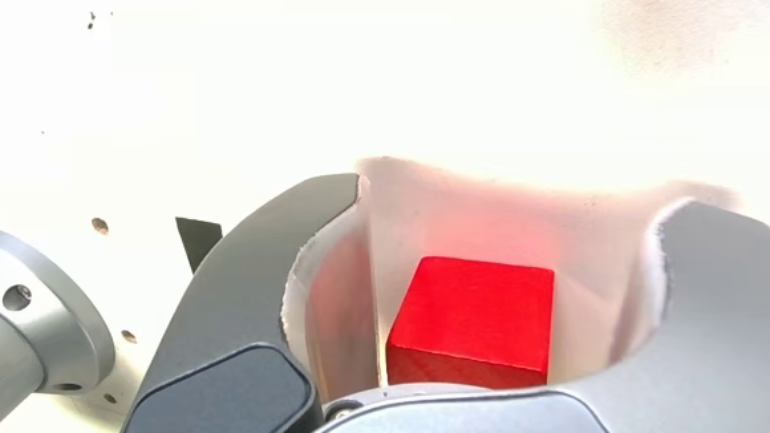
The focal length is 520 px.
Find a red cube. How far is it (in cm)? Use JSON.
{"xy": [471, 326], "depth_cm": 13.1}
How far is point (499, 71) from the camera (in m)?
0.126
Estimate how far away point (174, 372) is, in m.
0.072
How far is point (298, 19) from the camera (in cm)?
13.6
